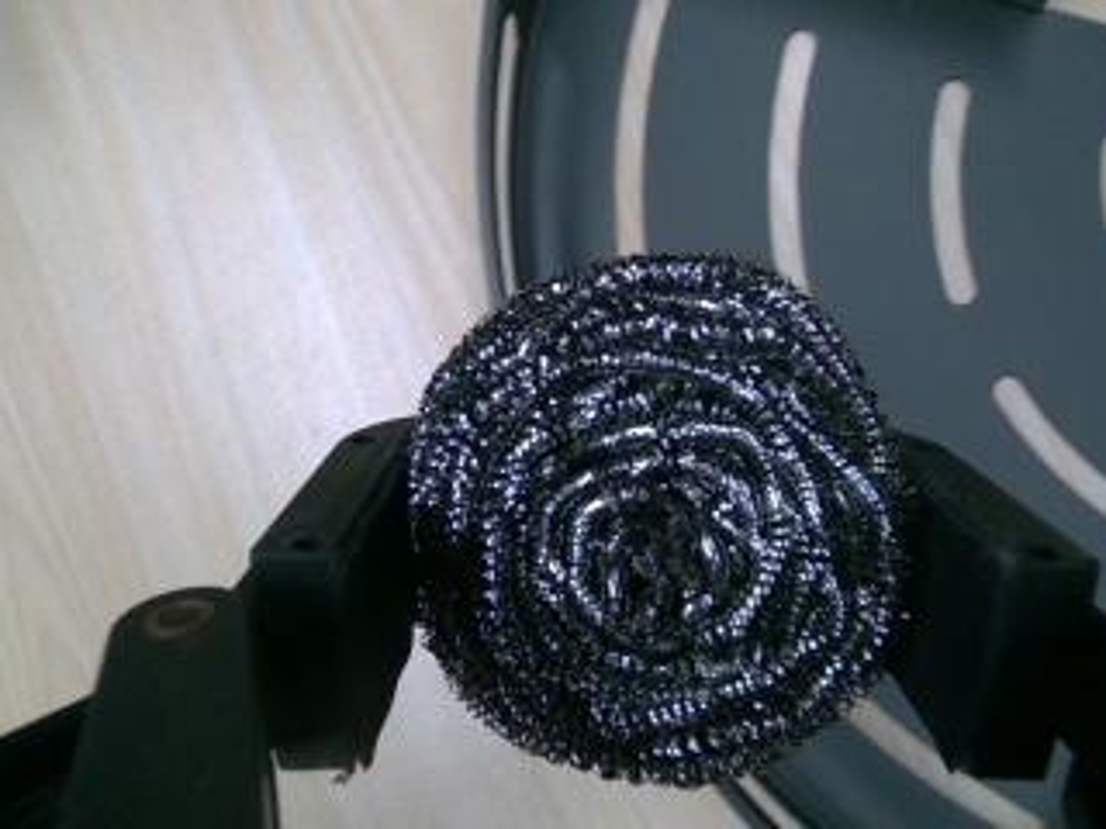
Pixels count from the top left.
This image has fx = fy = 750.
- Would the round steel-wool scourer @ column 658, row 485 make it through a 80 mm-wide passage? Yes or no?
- yes
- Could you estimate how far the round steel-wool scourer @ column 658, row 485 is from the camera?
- 65 mm
